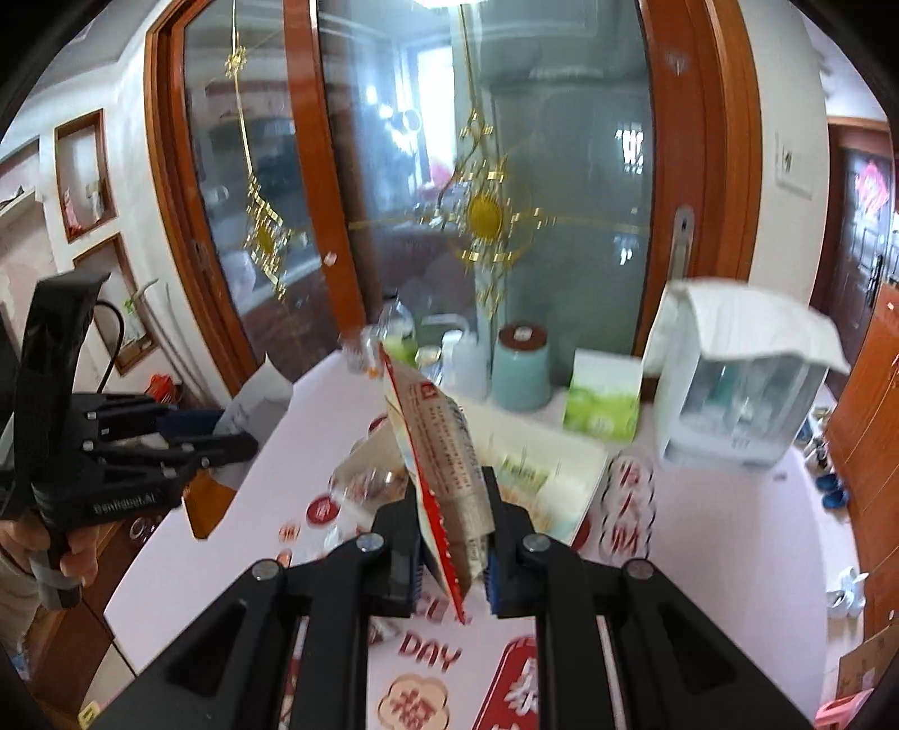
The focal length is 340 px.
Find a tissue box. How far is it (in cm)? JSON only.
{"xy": [604, 393], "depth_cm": 53.5}
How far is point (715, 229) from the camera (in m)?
0.377
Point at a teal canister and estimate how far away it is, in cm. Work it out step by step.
Pixel: (520, 383)
Edges: (493, 368), (549, 368)
Apparent span = 549 − 493 = 56 px
Actual span ≈ 9.9 cm
Distance from the camera = focal length × actual span ÷ apparent span = 340 × 9.9 ÷ 56 = 60.1 cm
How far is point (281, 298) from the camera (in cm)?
91.0
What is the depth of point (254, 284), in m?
1.254
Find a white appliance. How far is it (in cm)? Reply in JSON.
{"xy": [744, 358], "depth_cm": 30.3}
